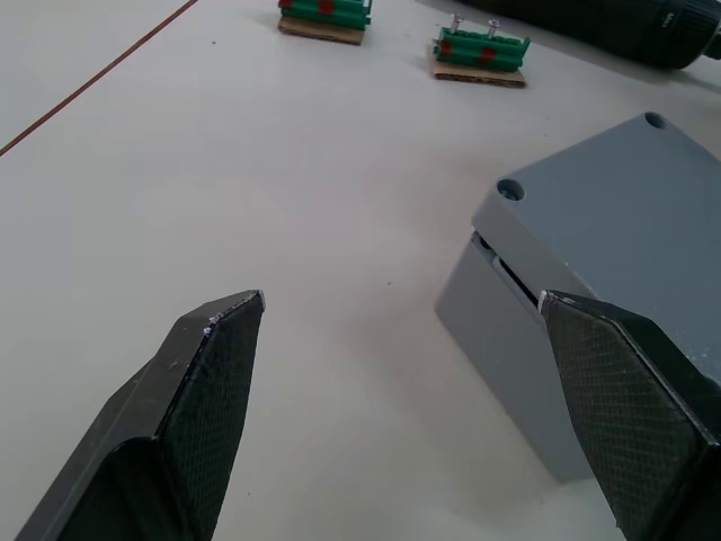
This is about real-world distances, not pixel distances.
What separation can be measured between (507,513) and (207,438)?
0.330ft

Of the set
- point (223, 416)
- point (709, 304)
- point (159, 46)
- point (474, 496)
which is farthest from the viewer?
point (159, 46)

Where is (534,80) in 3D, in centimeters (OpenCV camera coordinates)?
(9.7, -10.6, 24.6)

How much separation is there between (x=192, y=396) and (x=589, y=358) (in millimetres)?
68

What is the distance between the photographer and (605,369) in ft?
0.244

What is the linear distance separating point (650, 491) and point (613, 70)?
27.5 centimetres

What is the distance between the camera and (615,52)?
0.261 m

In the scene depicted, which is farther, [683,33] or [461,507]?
[683,33]

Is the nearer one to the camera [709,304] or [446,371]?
[709,304]

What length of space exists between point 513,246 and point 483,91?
14.9cm

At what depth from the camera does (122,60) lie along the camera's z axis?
207 millimetres

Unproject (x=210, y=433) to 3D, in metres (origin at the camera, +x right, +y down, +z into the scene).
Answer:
(-0.024, 0.025, 0.068)

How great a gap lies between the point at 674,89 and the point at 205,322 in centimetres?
31.2

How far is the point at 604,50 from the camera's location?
0.265 metres

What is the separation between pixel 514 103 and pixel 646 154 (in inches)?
4.40

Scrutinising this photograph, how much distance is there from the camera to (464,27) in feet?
0.855

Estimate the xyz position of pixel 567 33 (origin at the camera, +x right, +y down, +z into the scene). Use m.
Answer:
(0.123, -0.142, 0.261)

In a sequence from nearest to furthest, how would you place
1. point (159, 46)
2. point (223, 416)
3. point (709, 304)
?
point (223, 416), point (709, 304), point (159, 46)

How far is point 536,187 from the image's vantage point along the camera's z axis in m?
0.119

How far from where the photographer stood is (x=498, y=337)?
13.3 centimetres

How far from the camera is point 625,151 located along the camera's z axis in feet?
0.441

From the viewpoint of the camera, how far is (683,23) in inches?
9.33

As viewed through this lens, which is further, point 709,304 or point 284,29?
point 284,29
